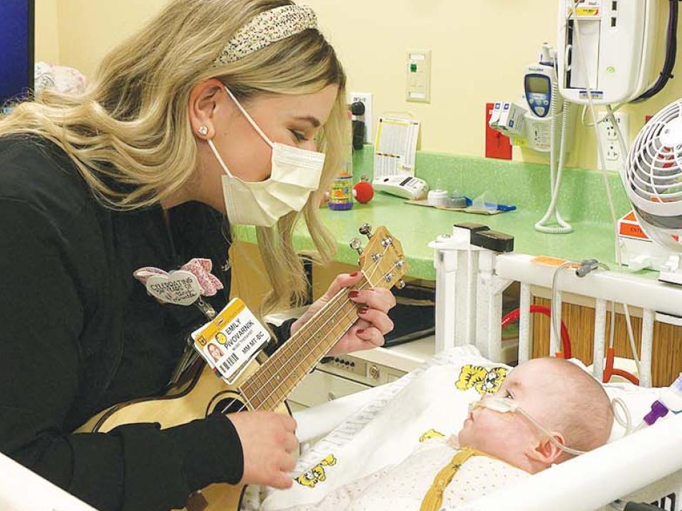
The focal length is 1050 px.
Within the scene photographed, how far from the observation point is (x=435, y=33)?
2746 millimetres

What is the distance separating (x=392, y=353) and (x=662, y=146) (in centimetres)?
84

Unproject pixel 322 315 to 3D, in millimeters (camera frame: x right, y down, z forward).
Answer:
(-28, 90, 1576)

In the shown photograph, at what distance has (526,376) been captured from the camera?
1.53 metres

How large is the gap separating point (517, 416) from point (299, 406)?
3.48 feet

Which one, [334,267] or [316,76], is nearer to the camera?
[316,76]

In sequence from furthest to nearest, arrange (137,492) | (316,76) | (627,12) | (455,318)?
(627,12)
(455,318)
(316,76)
(137,492)

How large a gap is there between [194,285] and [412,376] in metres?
0.48

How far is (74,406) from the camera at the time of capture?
1.33 metres

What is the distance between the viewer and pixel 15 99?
9.62ft

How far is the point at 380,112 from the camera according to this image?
9.59 feet

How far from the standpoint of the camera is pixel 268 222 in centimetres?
151

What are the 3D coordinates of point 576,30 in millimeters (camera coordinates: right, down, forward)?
(506, -484, 2279)

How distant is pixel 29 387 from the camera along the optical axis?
1170mm

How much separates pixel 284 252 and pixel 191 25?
1.49ft

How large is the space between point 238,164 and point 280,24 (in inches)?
7.6

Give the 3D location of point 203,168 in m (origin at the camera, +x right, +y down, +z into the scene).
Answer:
(-0.19, -0.12, 1.43)

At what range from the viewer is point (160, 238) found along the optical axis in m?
1.41

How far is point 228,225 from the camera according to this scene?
1617 mm

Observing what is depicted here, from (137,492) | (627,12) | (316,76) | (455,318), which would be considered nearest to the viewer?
(137,492)

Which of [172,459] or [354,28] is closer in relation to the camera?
[172,459]

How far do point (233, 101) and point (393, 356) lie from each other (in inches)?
34.3
